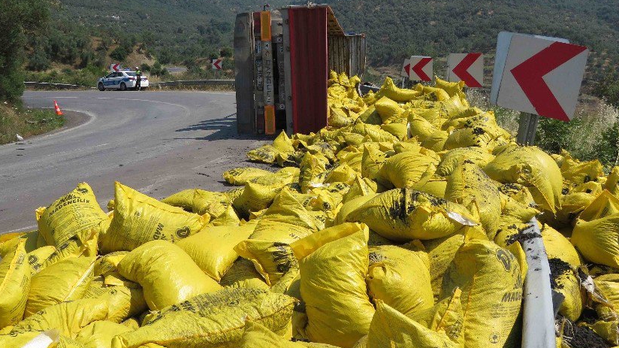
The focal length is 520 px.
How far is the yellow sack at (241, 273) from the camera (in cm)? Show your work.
Endpoints: (219, 282), (267, 285)
Physical size ≈ 26.8 cm
Size in pixels = sqrt((267 - 219)^2 + (285 - 282)^2) = 48 px
Distance from the camera = focal length * physical size / size in pixels = 520 * 26.8 / 48 = 290.3 cm
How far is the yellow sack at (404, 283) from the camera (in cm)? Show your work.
Endpoints: (402, 246), (402, 313)
Physical size ≈ 29.9 cm
Size in pixels = 313 - 246 = 67 px
Distance from the camera = focal length * physical size / size in pixels = 520 * 29.9 / 67 = 232.1 cm
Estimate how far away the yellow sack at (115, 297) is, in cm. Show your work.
Endpoints: (96, 278), (136, 315)
Physical size ≈ 28.6 cm
Size in pixels = sqrt((136 - 96)^2 + (315 - 278)^2) = 54 px
Distance from the camera = focal length * physical size / size in pixels = 520 * 28.6 / 54 = 275.4 cm
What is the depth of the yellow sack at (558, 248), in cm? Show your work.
Endpoints: (541, 234), (581, 264)
Physical size ≈ 29.5 cm
Size in pixels = sqrt((581 - 541)^2 + (264 - 234)^2) = 50 px
Distance from the camera = focal length * physical size / size in pixels = 520 * 29.5 / 50 = 306.8 cm
